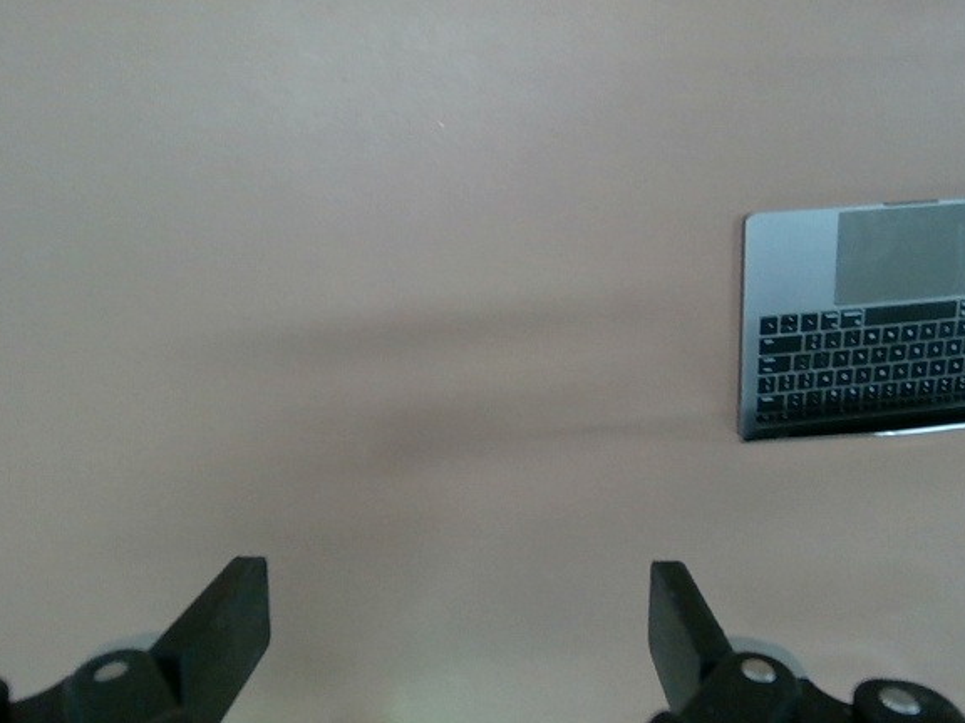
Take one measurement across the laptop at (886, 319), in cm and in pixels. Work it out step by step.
Actual size ≈ 21.5 cm
Edges: (881, 204), (891, 432)
Apparent size = √((891 − 881)² + (432 − 204)²) = 228 px
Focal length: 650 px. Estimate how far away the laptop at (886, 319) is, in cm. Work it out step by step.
Depth = focal length × actual size ÷ apparent size = 650 × 21.5 ÷ 228 = 61.3 cm
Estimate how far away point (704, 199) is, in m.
0.545
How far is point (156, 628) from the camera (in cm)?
57.4
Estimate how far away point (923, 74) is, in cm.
54.3
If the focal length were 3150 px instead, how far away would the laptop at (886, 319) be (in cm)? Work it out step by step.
Depth = focal length × actual size ÷ apparent size = 3150 × 21.5 ÷ 228 = 297.0 cm
